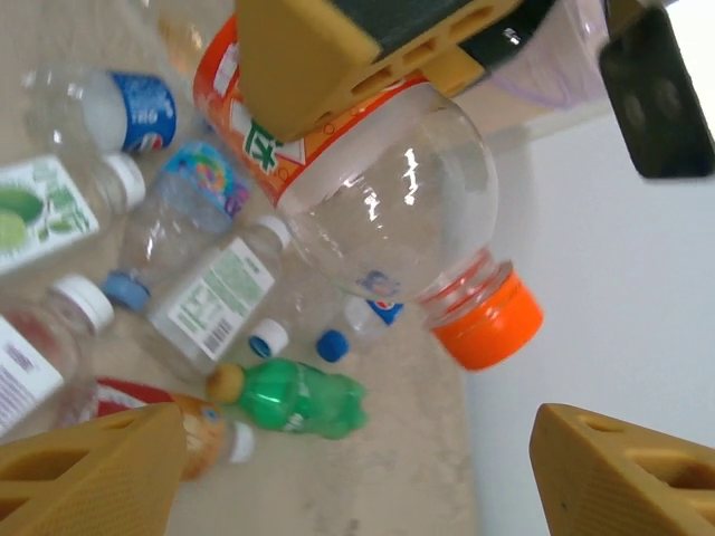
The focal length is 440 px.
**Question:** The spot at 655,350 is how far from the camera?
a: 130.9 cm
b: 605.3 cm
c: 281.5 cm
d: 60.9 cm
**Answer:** d

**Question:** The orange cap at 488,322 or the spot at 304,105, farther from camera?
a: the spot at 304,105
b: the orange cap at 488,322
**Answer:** b

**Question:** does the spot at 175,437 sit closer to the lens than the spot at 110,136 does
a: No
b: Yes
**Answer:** b

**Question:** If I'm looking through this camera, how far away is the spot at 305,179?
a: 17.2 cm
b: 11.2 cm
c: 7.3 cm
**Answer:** b

